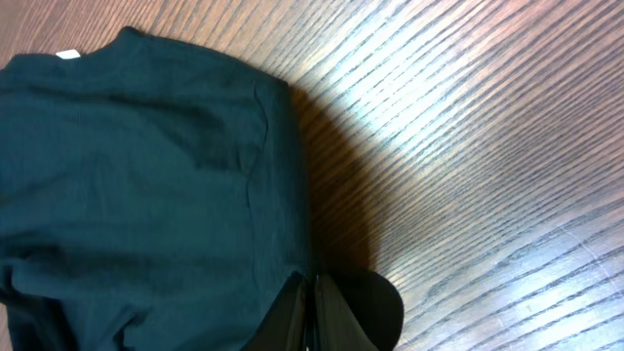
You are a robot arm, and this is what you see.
1. does the camera sit more than 7.1in from the surface at (108,116)
Write 1 for yes and 0 for no.
1
2. does the camera sit more than 10in from the surface at (559,322)
Write 1 for yes and 0 for no.
0
3. does the camera sit more than 12in from the surface at (263,30)
Write 1 for yes and 0 for no.
0
4. does the camera sit more than 30in from the surface at (19,201)
Write 1 for yes and 0 for no.
0
5. does the camera sit more than 4.9in from the surface at (150,194)
Write 1 for yes and 0 for no.
1
6. does the camera sit more than 20in from the surface at (111,41)
Write 1 for yes and 0 for no.
0
7. the depth at the surface at (320,70)?
approx. 8.1in
